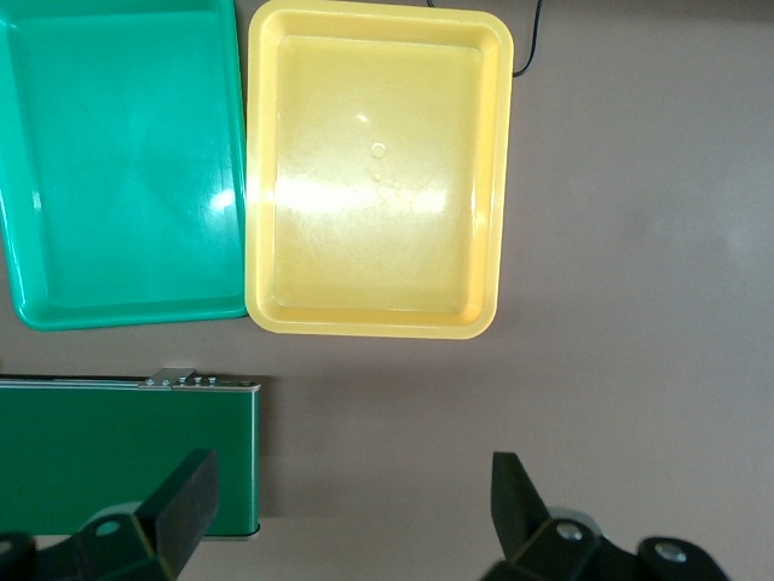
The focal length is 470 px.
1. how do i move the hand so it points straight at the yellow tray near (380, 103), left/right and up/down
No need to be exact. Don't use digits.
Right zero centimetres and up twenty-two centimetres
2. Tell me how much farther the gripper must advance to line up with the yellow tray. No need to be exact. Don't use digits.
Thirty-six centimetres
